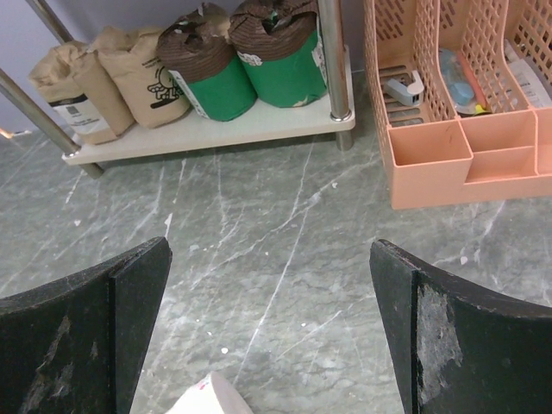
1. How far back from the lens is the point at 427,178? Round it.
16 inches
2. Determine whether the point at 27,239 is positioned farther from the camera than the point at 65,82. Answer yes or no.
yes
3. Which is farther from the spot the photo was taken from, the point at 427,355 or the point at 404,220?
the point at 404,220
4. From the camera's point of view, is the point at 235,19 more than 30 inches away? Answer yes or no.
no
